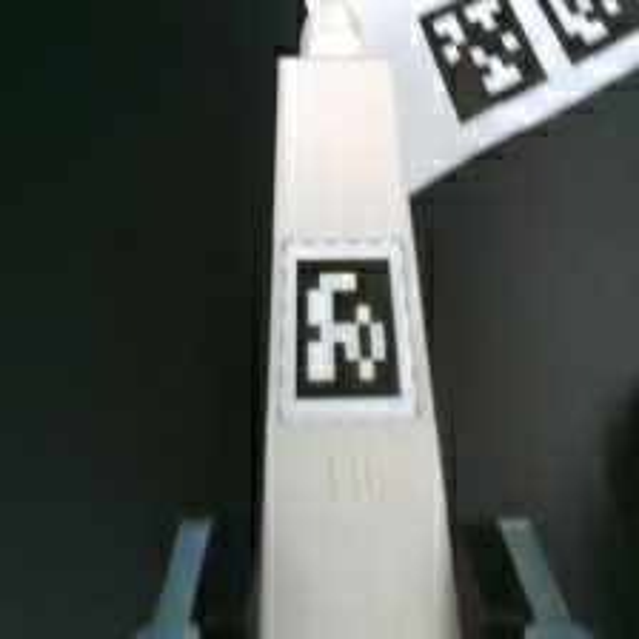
Query: How far does the camera sit from the spot at (583,366)? (Unit: millimetres)
Result: 178
Query: From this vantage point, how far off is the spot at (415,49)? (Unit: millimetres)
Result: 236
Query: Tell me how far it is between the spot at (223,98) and the spot at (269,232). (Unit: millimetres)
Result: 57
Query: Let me check the distance from the spot at (95,526) to the spot at (583,366). (Unit: millimetres)
Result: 191
Query: Please report the distance between the lens and the spot at (269,232). (Unit: millimetres)
Result: 207
Query: Find the distance between the spot at (477,320) and the spot at (415,49). (Unit: millimetres)
Result: 95
Query: How much distance separates the camera from the spot at (223,98)? (Unit: millimetres)
Result: 234
